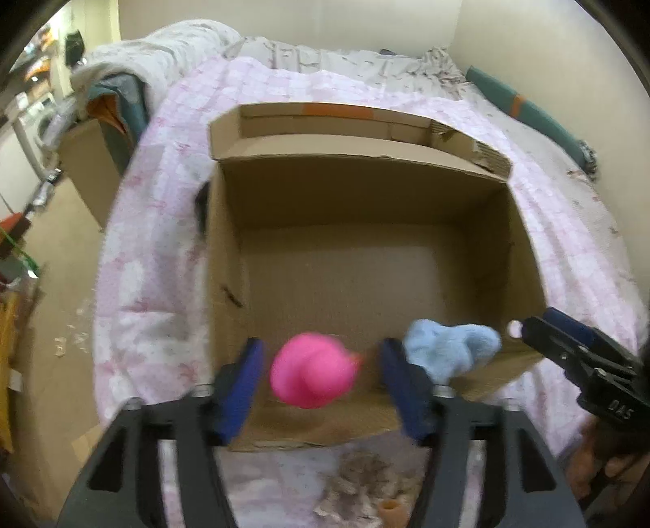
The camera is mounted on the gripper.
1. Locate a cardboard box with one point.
[366, 228]
